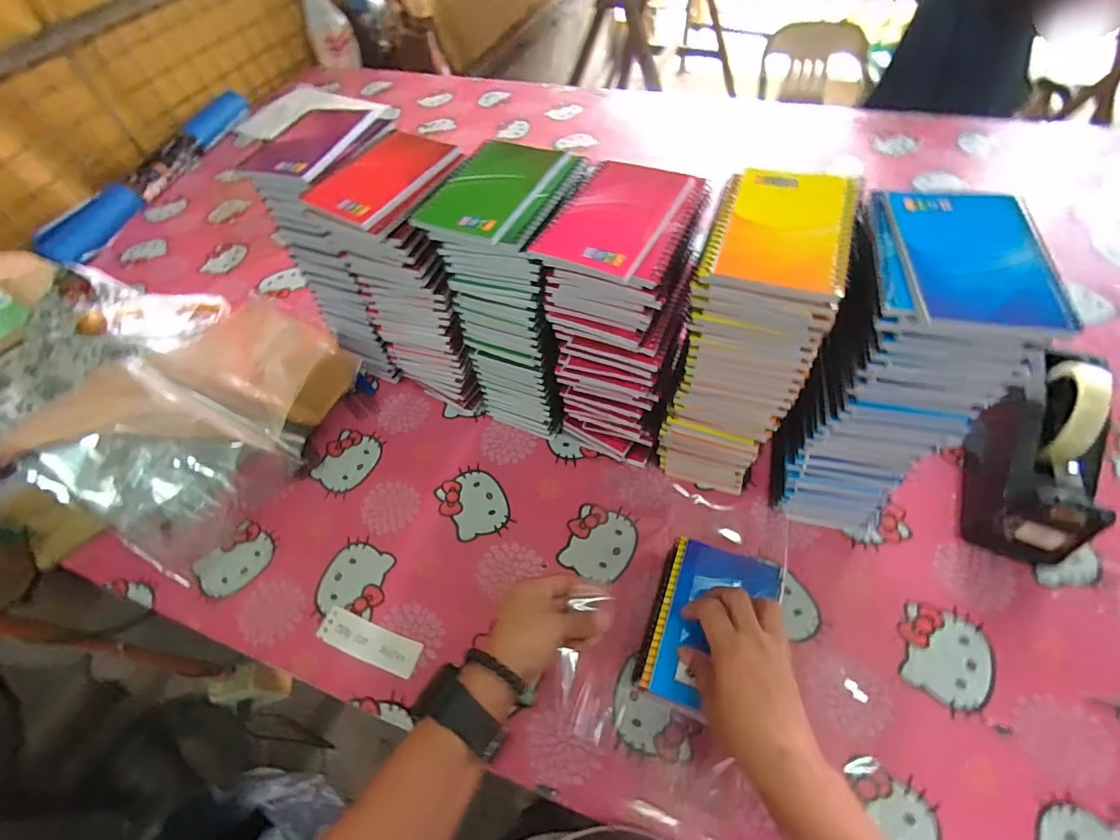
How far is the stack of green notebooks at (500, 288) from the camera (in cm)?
52.3
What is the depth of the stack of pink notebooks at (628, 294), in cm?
48.9
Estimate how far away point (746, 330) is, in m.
0.41
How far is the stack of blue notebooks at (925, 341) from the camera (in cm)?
42.7
